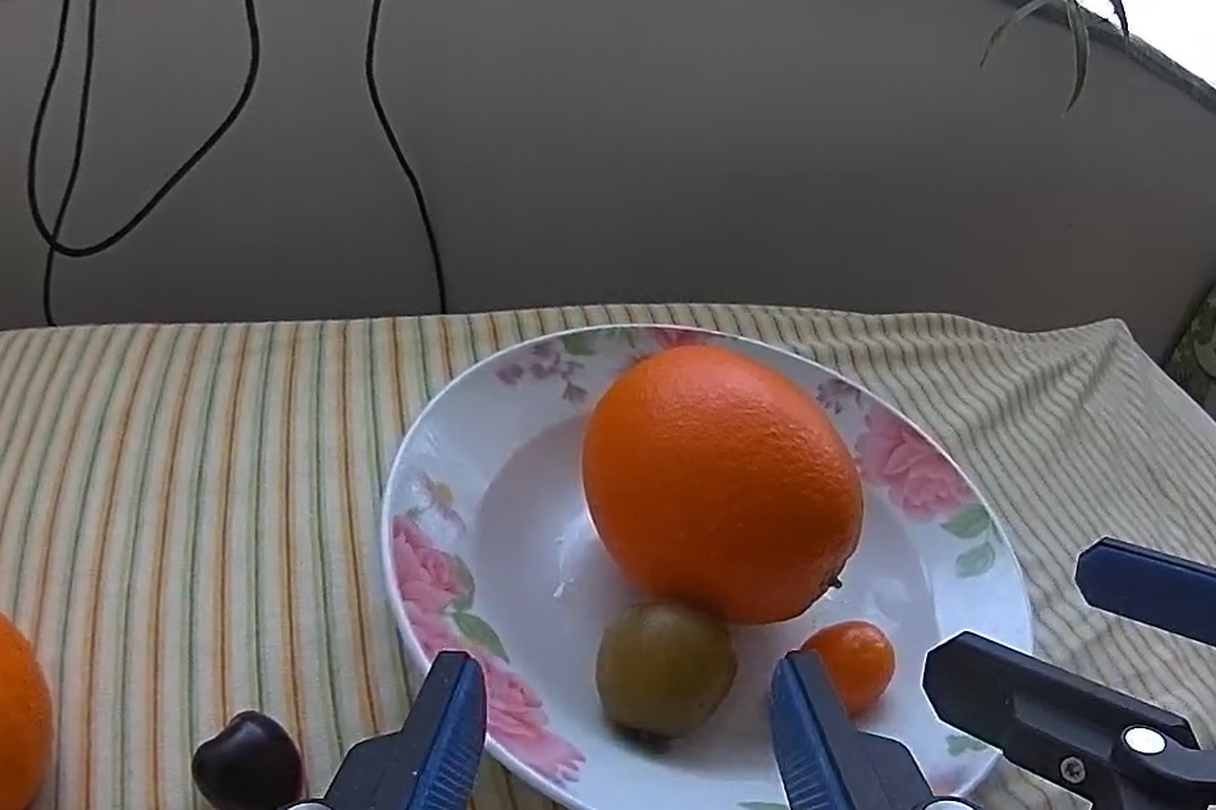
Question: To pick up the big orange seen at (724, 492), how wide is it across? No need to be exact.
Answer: 3 in

